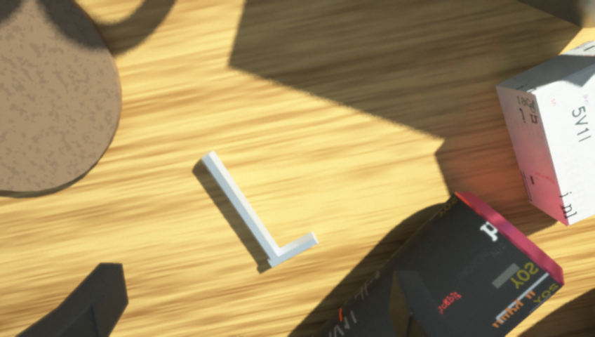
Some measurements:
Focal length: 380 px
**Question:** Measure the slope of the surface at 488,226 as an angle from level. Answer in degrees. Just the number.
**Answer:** 56

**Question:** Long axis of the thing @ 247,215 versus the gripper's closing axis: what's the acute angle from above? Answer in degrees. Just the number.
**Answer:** 59

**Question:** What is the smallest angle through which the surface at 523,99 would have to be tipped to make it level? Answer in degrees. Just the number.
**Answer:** 90

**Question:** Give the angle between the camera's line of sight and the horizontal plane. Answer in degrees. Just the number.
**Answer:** 71

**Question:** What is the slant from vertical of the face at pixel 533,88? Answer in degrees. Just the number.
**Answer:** 1

